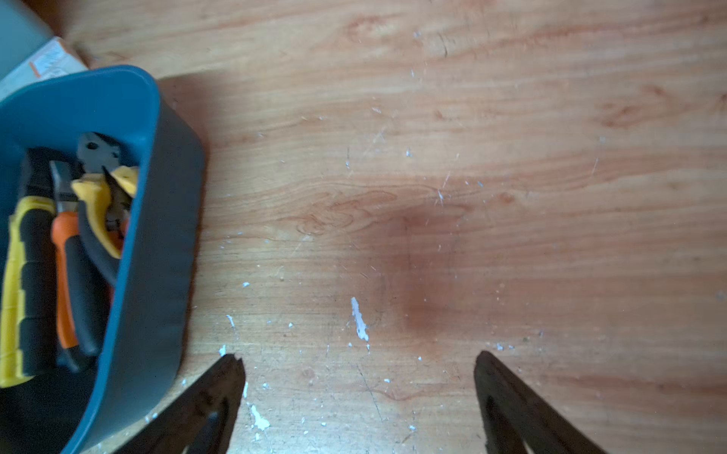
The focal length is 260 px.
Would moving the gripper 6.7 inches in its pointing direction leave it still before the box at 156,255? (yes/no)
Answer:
no
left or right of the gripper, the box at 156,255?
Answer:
left
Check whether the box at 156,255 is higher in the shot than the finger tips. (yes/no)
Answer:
yes
